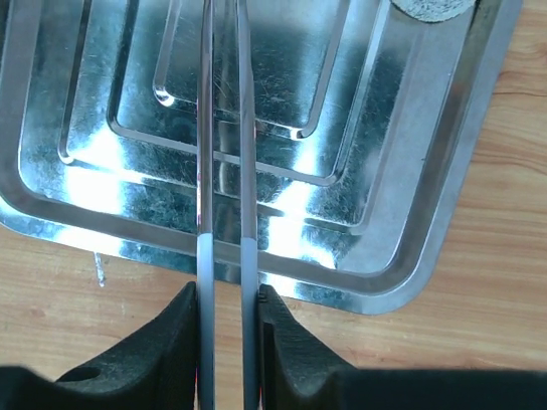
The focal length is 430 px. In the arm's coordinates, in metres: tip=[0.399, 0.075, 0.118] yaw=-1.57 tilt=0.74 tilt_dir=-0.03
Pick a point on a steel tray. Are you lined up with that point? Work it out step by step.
Steel tray: pixel (376, 79)
Going straight down, the gripper lands at: (233, 251)
Offset right in the image ≈ 0.076 m
Offset up in the image ≈ 0.094 m
Image right, in the arm's axes = (cos(yaw), sin(yaw)) = (cos(-1.57), sin(-1.57)) = (0.001, -1.000)
Image up, in the arm's axes = (-sin(yaw), cos(yaw)) = (1.000, 0.001)
Move = offset right × image right + offset up × image up = 0.076 × (0.001, -1.000) + 0.094 × (1.000, 0.001) = (0.094, -0.076) m
New position = tip + move = (0.399, 0.075) + (0.094, -0.076) = (0.493, -0.001) m
Distance to move = √(0.094² + (-0.076)²) = 0.121 m
Lined up (within 0.02 m)? 0.121 ≥ 0.02, so no
